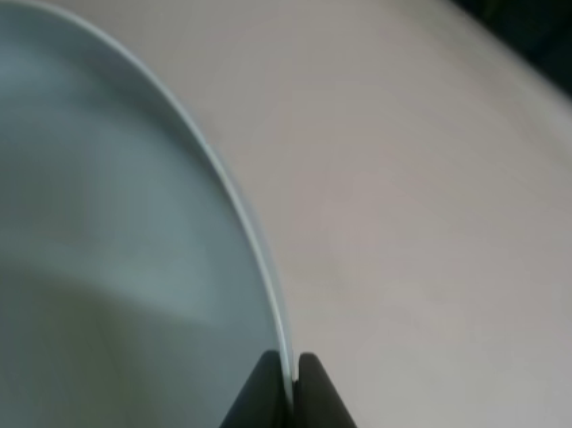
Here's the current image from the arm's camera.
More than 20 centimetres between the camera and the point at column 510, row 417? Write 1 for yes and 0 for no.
1
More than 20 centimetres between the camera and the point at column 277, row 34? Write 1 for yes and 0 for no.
1
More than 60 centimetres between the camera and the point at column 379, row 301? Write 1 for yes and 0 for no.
0
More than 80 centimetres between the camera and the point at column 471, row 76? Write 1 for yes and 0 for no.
0
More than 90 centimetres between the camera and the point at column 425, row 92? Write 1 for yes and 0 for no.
0
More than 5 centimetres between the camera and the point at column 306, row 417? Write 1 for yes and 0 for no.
1
